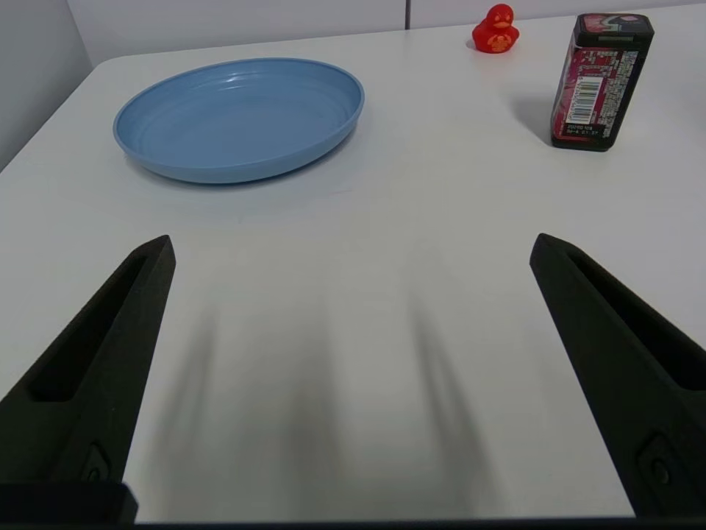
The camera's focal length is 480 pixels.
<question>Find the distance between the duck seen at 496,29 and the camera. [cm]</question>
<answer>49.2 cm or so.</answer>
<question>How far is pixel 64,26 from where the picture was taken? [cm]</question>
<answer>Maybe 53.0 cm.</answer>
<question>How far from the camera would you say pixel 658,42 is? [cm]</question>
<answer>Looks like 50.6 cm.</answer>
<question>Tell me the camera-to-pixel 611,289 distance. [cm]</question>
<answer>It's 10.1 cm away.</answer>
